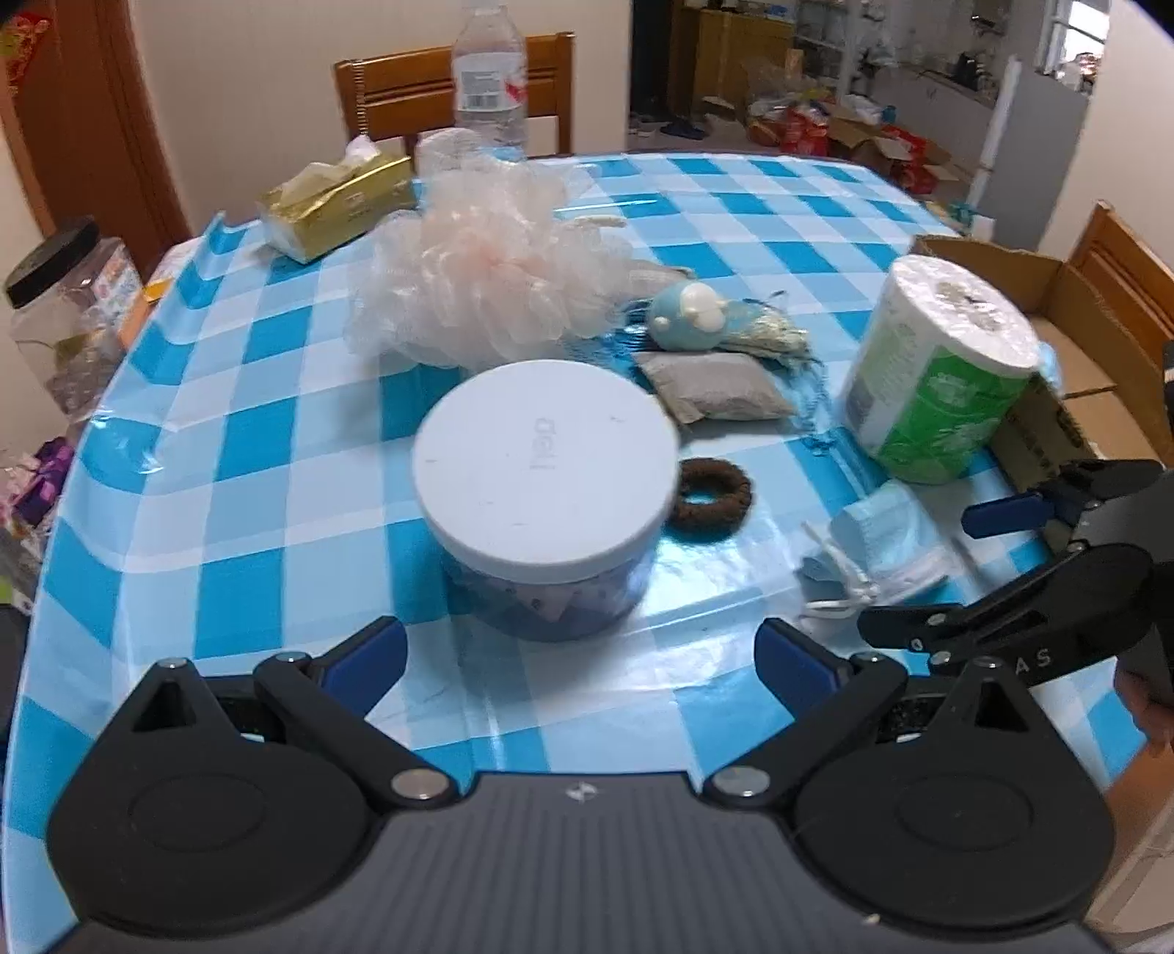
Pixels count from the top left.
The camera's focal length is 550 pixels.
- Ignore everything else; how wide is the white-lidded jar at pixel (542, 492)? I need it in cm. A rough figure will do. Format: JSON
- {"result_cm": 9}
